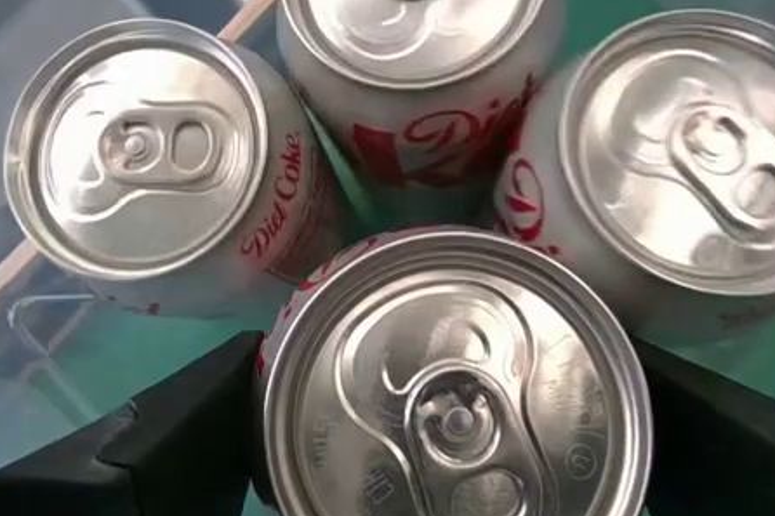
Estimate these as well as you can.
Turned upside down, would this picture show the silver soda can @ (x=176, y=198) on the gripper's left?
No
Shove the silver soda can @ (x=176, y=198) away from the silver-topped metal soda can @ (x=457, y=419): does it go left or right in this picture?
Left
